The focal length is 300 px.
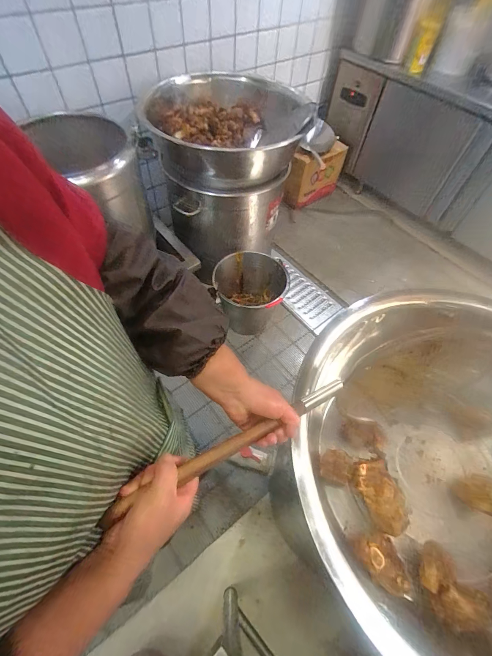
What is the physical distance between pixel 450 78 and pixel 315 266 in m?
1.40

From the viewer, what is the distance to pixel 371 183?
2.44m

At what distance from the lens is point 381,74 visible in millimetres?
2025

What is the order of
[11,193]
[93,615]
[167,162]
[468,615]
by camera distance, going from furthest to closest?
1. [167,162]
2. [468,615]
3. [93,615]
4. [11,193]

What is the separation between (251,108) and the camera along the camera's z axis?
65.33 inches

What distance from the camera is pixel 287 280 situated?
1625mm

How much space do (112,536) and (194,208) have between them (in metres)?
1.38

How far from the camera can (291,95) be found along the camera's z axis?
152.3 cm

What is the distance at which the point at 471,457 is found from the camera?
2.476 feet

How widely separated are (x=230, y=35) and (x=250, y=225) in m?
1.24

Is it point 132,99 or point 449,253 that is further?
point 449,253

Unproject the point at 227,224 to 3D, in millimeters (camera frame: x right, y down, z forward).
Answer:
(-94, -528, 1540)

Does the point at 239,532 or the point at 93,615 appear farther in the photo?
the point at 239,532

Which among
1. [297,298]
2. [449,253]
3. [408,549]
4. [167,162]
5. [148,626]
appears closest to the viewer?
[408,549]

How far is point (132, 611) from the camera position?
1050 mm

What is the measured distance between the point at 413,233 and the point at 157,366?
2431mm

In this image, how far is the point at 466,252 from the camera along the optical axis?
208.6 cm

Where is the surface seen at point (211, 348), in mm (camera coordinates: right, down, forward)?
(-44, 27, 392)

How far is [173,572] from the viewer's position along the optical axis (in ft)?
3.51

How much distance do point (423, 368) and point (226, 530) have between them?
101.1 cm

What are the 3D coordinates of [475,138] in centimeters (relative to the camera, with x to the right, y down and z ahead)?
(132.3, -109.4, 173.6)

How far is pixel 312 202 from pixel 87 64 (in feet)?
5.72

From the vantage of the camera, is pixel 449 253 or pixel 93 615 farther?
pixel 449 253
